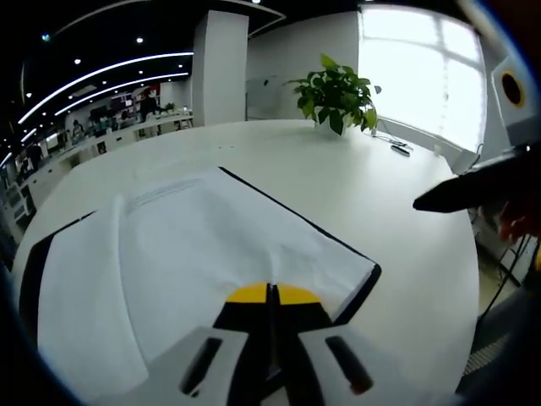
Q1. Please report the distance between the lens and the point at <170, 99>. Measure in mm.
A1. 4775 mm

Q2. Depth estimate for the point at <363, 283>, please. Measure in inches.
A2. 5.0 in

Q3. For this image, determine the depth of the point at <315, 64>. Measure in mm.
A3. 2010 mm

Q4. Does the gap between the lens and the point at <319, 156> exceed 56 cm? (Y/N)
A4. N

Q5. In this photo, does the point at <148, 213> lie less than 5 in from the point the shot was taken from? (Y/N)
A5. N

